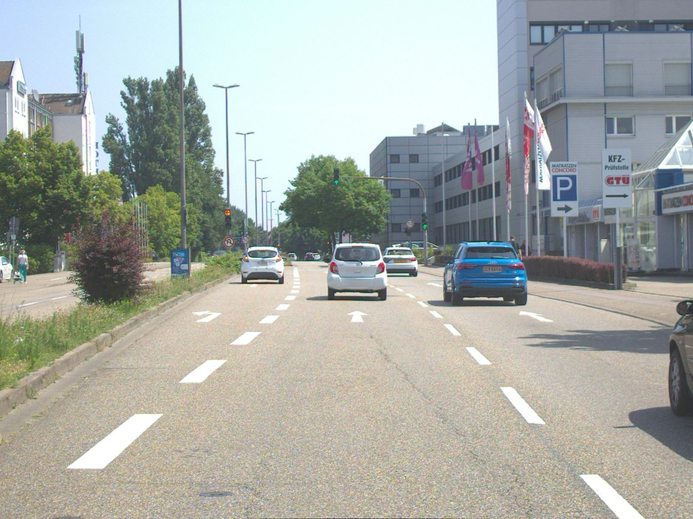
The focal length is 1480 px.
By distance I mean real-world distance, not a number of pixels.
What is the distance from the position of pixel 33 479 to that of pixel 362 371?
887cm

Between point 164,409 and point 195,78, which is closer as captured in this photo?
point 164,409

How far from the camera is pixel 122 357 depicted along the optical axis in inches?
806

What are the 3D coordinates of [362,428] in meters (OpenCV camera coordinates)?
(0.14, 1.44, 12.68)

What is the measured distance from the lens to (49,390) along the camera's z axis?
586 inches

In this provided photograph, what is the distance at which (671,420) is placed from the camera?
13.3 metres

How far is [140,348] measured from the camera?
22342mm

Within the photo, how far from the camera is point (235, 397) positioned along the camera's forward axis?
50.1 feet

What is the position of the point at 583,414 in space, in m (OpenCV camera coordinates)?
(2.21, 1.43, 13.82)

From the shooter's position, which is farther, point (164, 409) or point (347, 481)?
point (164, 409)

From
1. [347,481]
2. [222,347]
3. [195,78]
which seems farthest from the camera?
[195,78]

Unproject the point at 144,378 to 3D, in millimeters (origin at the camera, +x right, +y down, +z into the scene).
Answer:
(-2363, 1383, 17420)

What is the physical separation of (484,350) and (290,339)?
4098mm

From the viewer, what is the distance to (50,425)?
12958 millimetres

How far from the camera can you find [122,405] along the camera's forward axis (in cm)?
1457

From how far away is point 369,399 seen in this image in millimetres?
15112

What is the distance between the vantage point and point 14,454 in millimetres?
11114

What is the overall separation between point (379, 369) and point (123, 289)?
10715 mm

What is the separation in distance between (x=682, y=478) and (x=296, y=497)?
2.67m

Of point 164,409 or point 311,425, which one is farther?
point 164,409

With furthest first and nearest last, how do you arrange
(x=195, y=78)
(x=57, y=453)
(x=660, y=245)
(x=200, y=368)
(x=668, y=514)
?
(x=660, y=245)
(x=195, y=78)
(x=200, y=368)
(x=57, y=453)
(x=668, y=514)

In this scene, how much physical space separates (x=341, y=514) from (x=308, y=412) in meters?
5.27

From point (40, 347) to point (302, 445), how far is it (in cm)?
569
